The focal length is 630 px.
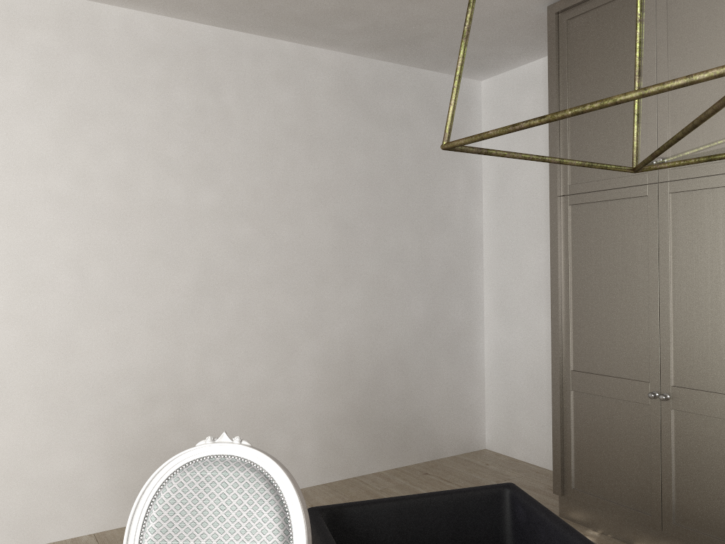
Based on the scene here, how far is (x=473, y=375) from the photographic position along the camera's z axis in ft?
13.1

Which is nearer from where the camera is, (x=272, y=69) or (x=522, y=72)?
(x=272, y=69)

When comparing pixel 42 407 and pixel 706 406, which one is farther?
pixel 42 407

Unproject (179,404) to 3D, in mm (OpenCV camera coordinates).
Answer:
(-875, 635, 3002)

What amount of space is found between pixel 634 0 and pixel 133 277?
2.47 meters

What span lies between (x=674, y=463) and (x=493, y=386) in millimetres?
1599

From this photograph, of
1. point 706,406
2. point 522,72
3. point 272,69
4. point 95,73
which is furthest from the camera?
point 522,72

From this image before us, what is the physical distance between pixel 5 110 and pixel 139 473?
1691 mm

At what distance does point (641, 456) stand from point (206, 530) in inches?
78.8

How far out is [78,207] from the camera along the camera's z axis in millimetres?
2771

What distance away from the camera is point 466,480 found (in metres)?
3.44

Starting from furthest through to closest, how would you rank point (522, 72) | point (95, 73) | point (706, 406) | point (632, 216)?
point (522, 72)
point (95, 73)
point (632, 216)
point (706, 406)

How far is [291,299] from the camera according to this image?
3321mm

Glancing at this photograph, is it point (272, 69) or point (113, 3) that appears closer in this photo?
point (113, 3)

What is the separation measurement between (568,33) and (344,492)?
249 centimetres

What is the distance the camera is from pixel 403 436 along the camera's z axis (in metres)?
3.71

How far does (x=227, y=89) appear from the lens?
3.14 metres

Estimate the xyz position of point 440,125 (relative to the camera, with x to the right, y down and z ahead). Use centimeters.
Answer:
(48, -90, 387)

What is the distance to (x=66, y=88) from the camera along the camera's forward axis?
2.75 m

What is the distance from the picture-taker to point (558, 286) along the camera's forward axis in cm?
287

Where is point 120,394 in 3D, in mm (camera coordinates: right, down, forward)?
(-1104, 556, 2857)

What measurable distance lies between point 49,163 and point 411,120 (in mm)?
1994

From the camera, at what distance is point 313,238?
3393 millimetres
